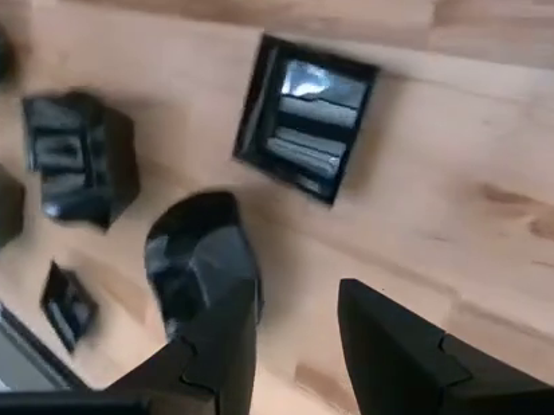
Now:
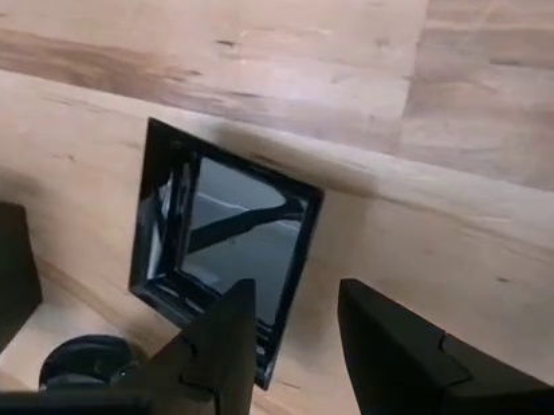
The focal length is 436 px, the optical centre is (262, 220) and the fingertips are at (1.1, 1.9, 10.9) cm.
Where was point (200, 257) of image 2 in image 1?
[283, 133]
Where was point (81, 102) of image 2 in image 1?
[193, 33]
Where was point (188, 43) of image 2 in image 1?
out of view
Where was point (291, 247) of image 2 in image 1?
[353, 116]
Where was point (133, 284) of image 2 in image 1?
[235, 154]
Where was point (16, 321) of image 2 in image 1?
[121, 205]
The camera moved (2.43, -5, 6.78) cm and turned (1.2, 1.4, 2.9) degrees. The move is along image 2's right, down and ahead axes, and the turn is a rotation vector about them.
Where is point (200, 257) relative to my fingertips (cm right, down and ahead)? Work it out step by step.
In image 1: (283, 133)
Lens distortion: small
Without the rotation = (283, 133) rotated by (-1.2, -1.4, -2.9) degrees = (268, 142)
Shift in y = 142 - 257 = -115 px
Pixels from centre = 142 - 220 = -78 px
Depth = (focal length × move down - pixels from centre × move ahead) / shift = (436 × (-5) - (-78) × 6.78) / (-115) = (-2180 - (-528.84)) / (-115) = -1651.16 / (-115) = 14.4 cm
Right of the camera = (x - centre x) × depth / focal length = (200 - 262) × 14.4 / 436 = -2.0 cm
Down from the camera = (y - centre y) × depth / focal length = (257 - 220) × 14.4 / 436 = 1.2 cm
From the fingertips = (right, down, depth) - fingertips = (-2.0, 1.2, 14.4) - (1.1, 1.9, 10.9) = (-3.1, -0.7, 3.5) cm
Between the fingers? no
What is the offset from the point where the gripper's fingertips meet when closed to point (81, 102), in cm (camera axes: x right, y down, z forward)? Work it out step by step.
In image 1: (193, 33)
Lens distortion: small
Without the rotation = (193, 33) rotated by (-1.2, -1.4, -2.9) degrees = (174, 47)
Shift in x = 174 - 81 = 93 px
Pixels from centre = 174 - 262 = -88 px
Depth = (focal length × move right - pixels from centre × move ahead) / shift = (436 × 2.43 - (-88) × 6.78) / 93 = (1059.48 - (-596.64)) / 93 = 1656.12 / 93 = 17.8 cm
Right of the camera = (x - centre x) × depth / focal length = (81 - 262) × 17.8 / 436 = -7.4 cm
Down from the camera = (y - centre y) × depth / focal length = (102 - 220) × 17.8 / 436 = -4.8 cm
From the fingertips = (right, down, depth) - fingertips = (-7.4, -4.8, 17.8) - (1.1, 1.9, 10.9) = (-8.5, -6.7, 6.9) cm
Between the fingers? no
